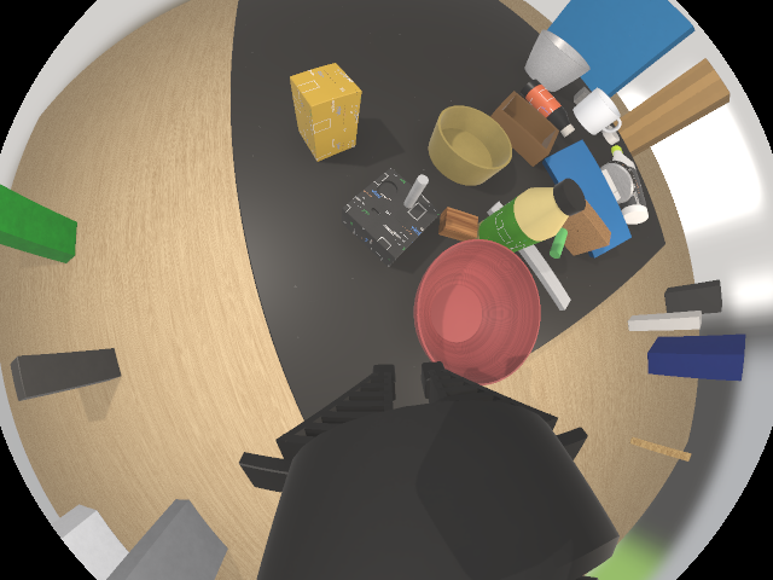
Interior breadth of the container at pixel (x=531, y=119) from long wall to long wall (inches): 3
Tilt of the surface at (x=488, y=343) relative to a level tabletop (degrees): 52
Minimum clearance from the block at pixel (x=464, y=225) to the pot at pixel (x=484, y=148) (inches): 2
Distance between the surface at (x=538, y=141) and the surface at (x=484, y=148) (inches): 4
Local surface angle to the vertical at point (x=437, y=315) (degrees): 88
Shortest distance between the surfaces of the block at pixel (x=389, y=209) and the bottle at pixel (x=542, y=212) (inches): 2
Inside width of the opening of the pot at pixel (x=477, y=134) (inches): 4
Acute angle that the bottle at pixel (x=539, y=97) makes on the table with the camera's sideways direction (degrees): 54
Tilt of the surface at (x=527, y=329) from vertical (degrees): 12
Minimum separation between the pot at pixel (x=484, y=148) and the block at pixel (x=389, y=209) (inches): 3
